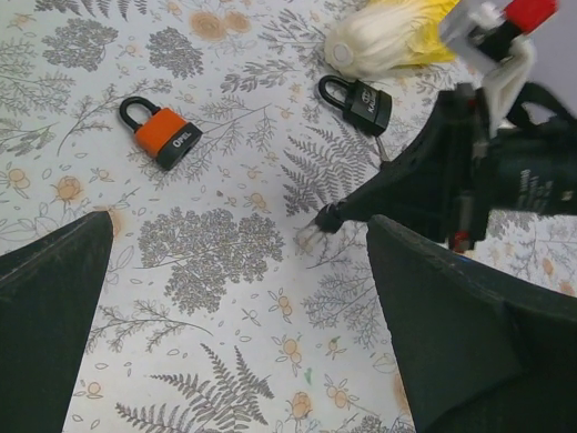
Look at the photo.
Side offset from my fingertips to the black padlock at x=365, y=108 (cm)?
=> Right 14 cm
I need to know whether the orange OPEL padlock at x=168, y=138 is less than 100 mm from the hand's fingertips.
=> Nope
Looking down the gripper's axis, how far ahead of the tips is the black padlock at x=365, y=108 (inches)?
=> Roughly 11 in
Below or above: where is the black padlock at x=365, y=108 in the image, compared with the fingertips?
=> Above
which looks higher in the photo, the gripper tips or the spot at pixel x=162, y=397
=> The gripper tips
